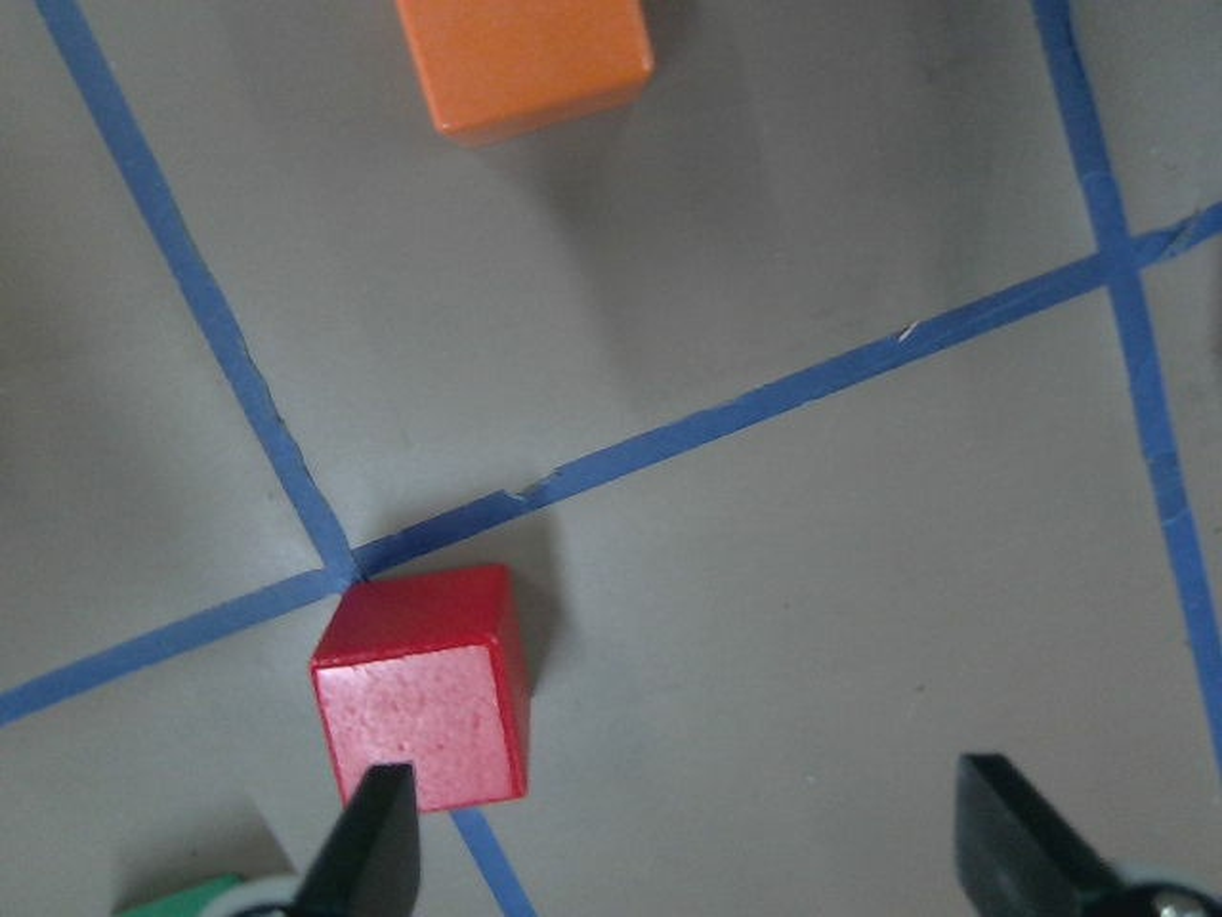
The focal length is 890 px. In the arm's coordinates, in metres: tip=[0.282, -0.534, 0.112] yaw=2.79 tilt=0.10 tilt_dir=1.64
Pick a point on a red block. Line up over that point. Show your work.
Red block: at (417, 669)
Where the gripper would land: (638, 573)
Error right in the image: about -0.059 m
Error up in the image: about -0.007 m
Image right, in the arm's axes = (cos(yaw), sin(yaw)) = (cos(2.79), sin(2.79)) = (-0.939, 0.344)
Image up, in the arm's axes = (-sin(yaw), cos(yaw)) = (-0.344, -0.939)
Move = error right * image right + error up * image up = -0.059 * (-0.939, 0.344) + (-0.007) * (-0.344, -0.939) = (0.058, -0.014) m
New position = tip + move = (0.282, -0.534) + (0.058, -0.014) = (0.340, -0.548) m
Distance to move = sqrt(0.058^2 + (-0.014)^2) = 0.060 m
Lined up before moving (within 0.02 m)? 0.060 >= 0.02, so no
